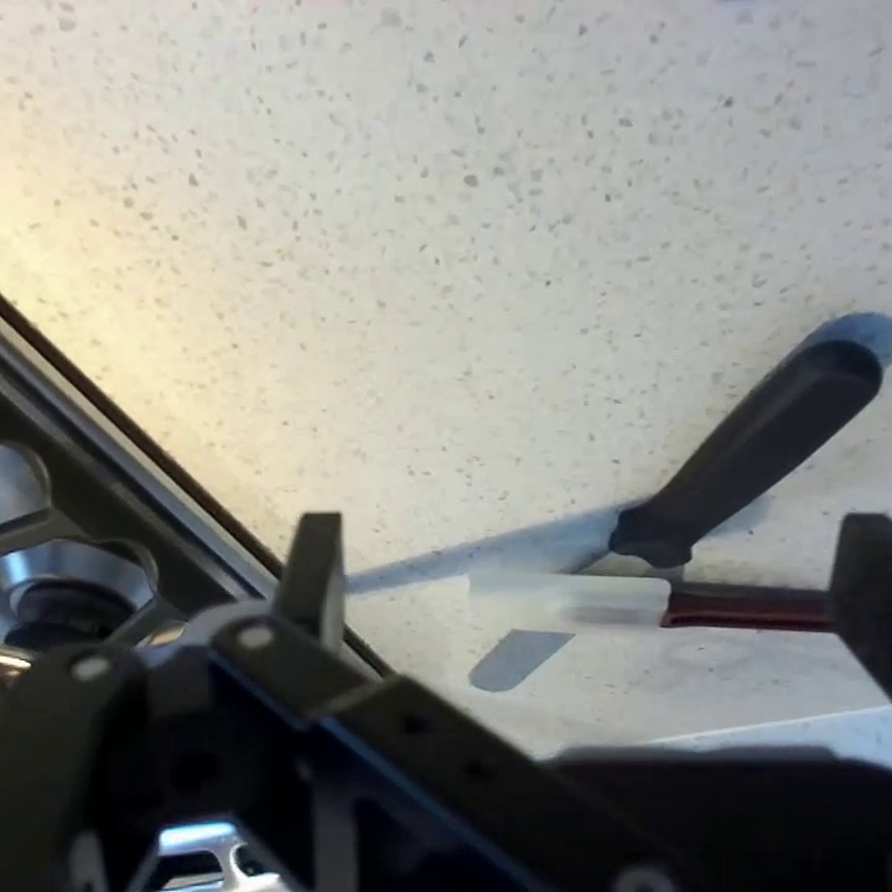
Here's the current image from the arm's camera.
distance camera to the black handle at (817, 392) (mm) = 296
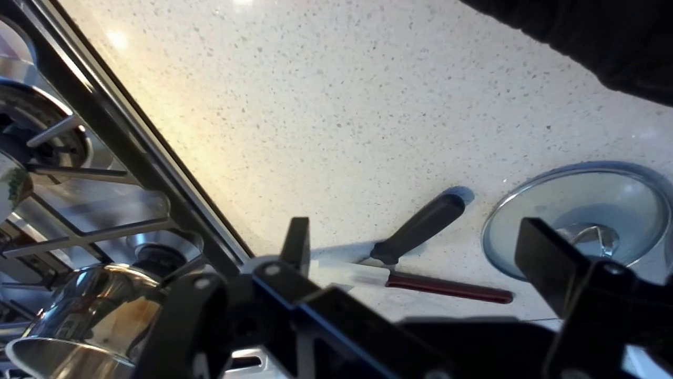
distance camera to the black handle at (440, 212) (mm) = 379
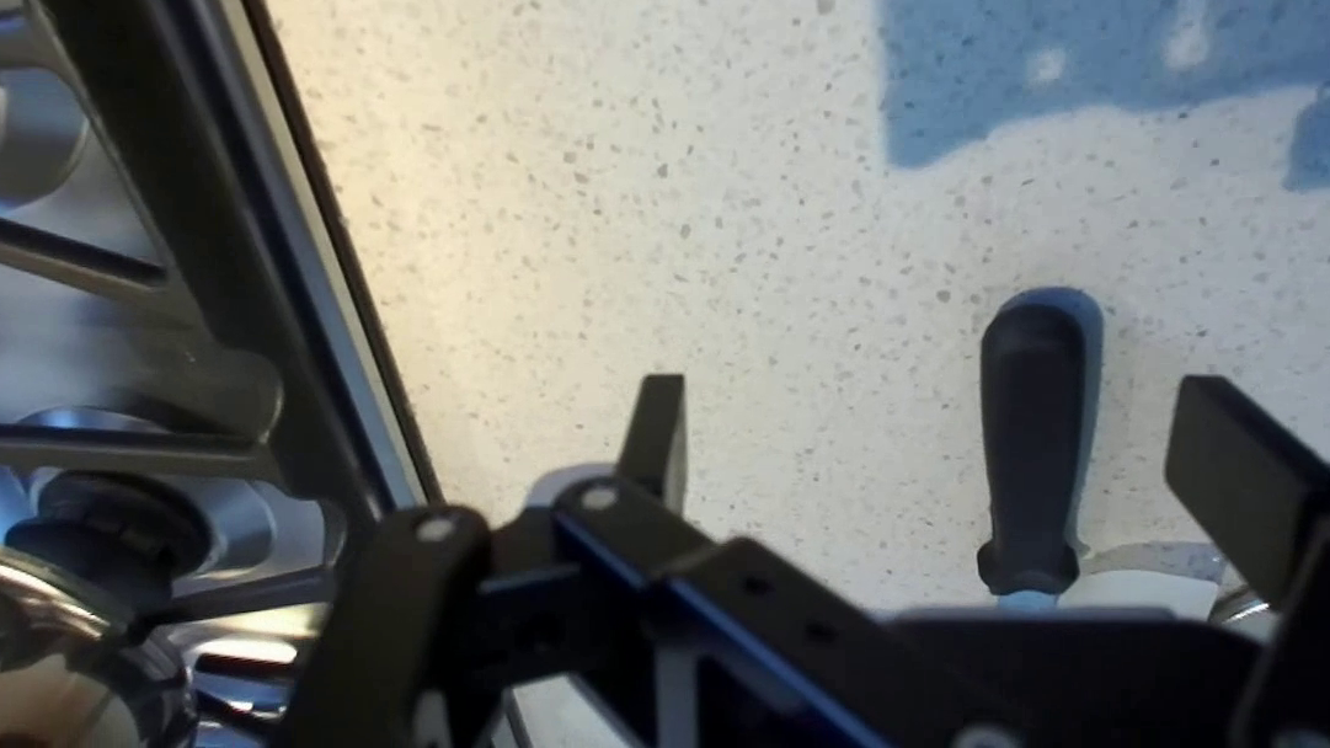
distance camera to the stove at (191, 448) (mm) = 263
